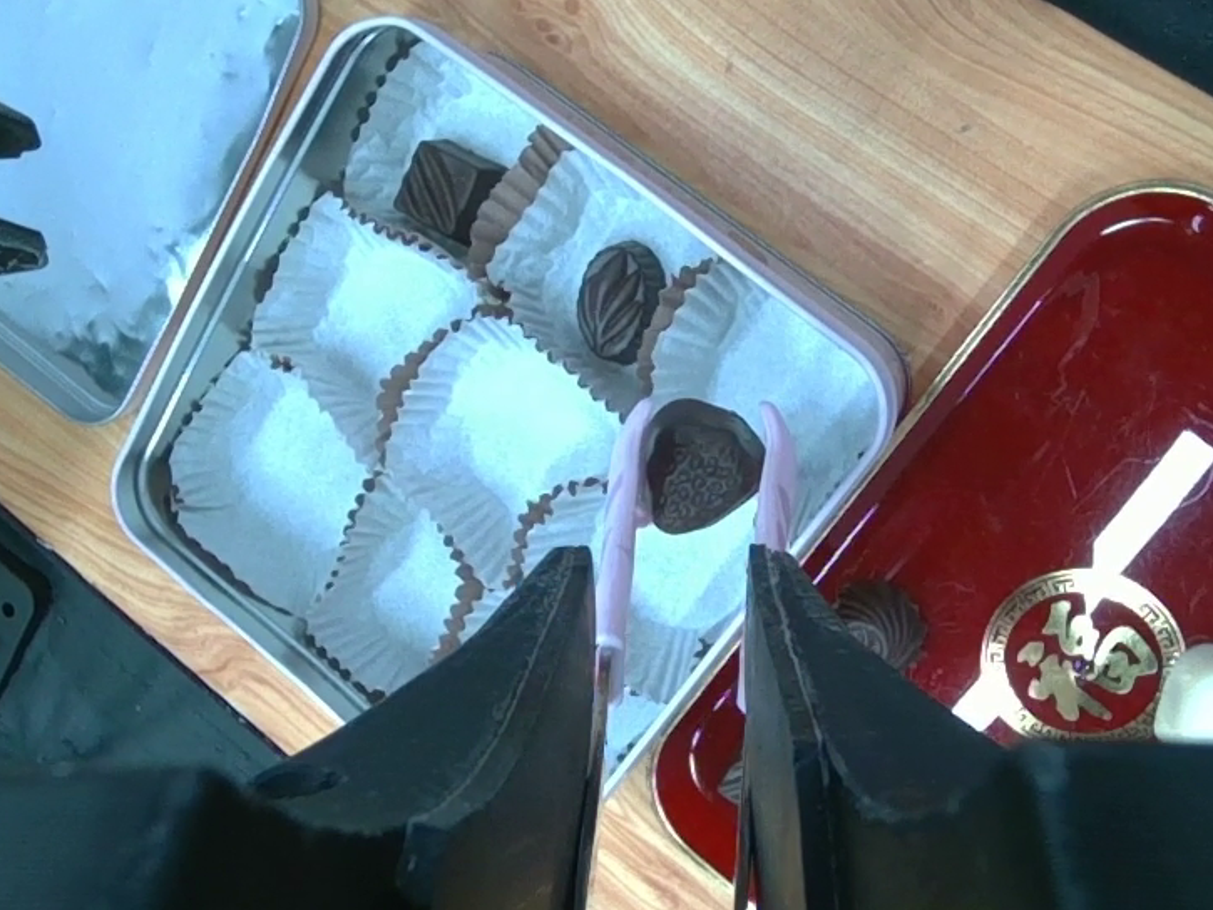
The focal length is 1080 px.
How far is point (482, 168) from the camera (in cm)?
32.2
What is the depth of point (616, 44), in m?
0.324
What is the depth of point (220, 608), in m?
0.337
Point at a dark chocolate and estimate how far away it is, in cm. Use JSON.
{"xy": [621, 283], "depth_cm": 31.2}
